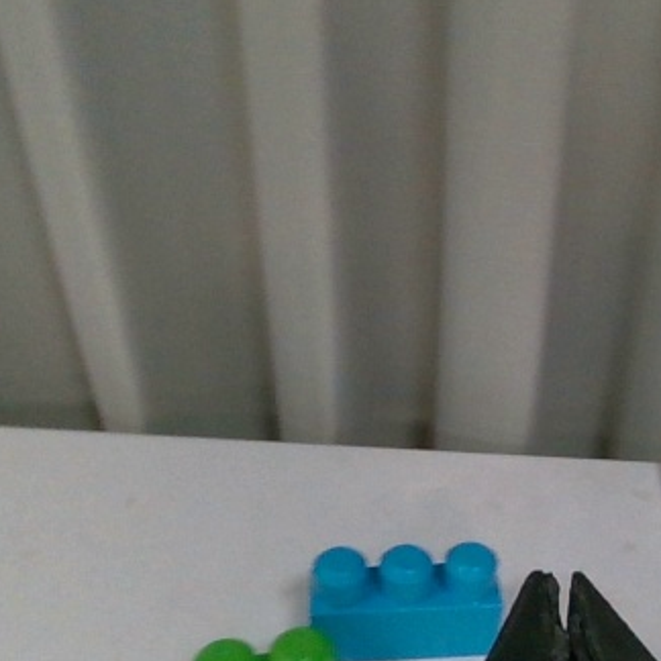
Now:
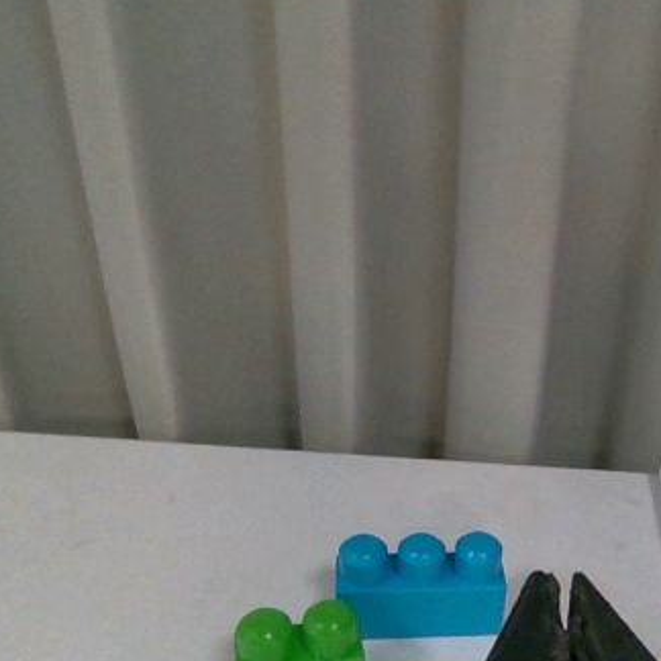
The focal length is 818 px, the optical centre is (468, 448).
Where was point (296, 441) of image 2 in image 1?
[274, 424]
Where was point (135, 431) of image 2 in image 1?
[97, 418]
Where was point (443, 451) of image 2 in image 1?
[433, 438]
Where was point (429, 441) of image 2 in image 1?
[418, 425]
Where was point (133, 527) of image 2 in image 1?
[88, 533]
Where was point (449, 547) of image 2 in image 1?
[438, 559]
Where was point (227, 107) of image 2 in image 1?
[183, 57]
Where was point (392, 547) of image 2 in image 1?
[373, 560]
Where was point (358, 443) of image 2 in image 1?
[340, 428]
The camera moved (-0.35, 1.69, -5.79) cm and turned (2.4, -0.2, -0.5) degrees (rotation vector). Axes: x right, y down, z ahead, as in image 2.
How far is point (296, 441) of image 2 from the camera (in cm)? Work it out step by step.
Same point in image 1: (274, 424)
Lens distortion: small
Without the rotation = (274, 424) rotated by (-2.4, 0.2, 0.5) degrees = (277, 457)
Shift in x = 277 - 296 = -19 px
Pixels from centre = 277 - 468 = -191 px
Depth = (focal length * move right - pixels from centre * move ahead) / shift = (818 * (-0.35) - (-191) * (-5.79)) / (-19) = (-286.3 - 1105.89) / (-19) = -1392.19 / (-19) = 73.3 cm
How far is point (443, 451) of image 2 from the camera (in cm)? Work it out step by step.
Same point in image 1: (433, 438)
Lens distortion: small
Without the rotation = (433, 438) rotated by (-2.4, 0.2, 0.5) degrees = (436, 472)
Shift in y = 472 - 451 = 21 px
Pixels from centre = 472 - 448 = 24 px
Depth = (focal length * move down - pixels from centre * move ahead) / shift = (818 * 1.69 - 24 * (-5.79)) / 21 = (1382.42 - (-138.96)) / 21 = 1521.38 / 21 = 72.4 cm
